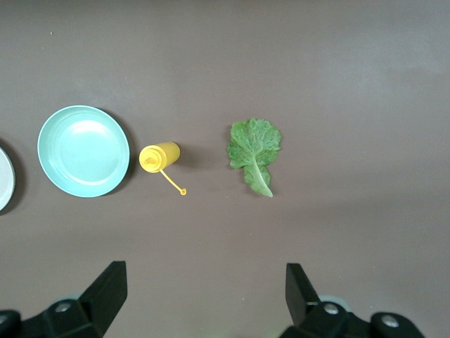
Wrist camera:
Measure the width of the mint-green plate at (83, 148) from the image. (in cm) About 19.9 cm.
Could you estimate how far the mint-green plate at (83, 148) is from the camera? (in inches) About 23.6 in.
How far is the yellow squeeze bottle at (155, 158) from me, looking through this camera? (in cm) About 45.7 cm.
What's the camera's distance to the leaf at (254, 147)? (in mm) About 584 mm.
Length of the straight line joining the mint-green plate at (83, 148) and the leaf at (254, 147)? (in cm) About 37.7 cm.
